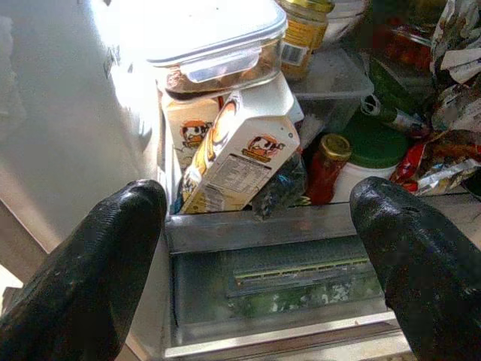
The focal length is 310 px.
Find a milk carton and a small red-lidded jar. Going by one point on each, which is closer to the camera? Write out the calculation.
Milk carton: pixel (236, 154), depth: about 31.4 cm
Small red-lidded jar: pixel (328, 165), depth: about 36.4 cm
Comparison: 31.4 < 36.4
Answer: milk carton
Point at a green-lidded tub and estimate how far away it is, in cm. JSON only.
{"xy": [384, 147], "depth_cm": 38.0}
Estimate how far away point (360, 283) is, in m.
0.466
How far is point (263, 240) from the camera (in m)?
0.455
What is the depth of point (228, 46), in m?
0.262
